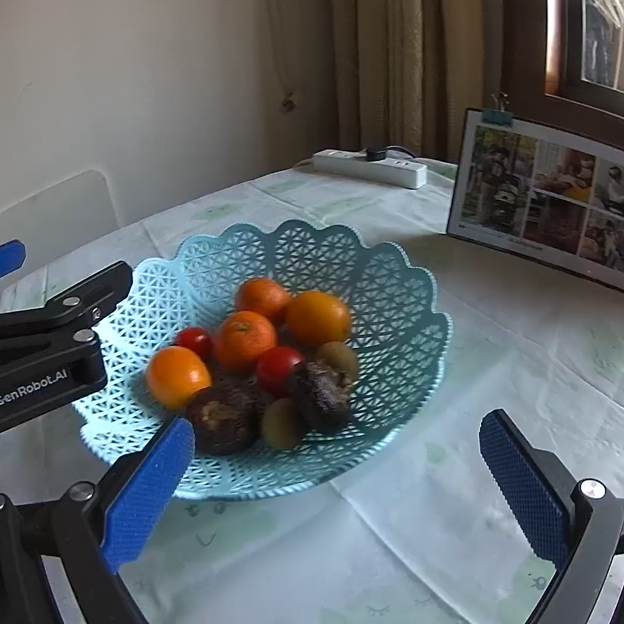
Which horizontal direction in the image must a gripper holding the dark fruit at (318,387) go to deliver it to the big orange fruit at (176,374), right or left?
left
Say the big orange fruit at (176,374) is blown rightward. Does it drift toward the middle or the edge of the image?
the middle
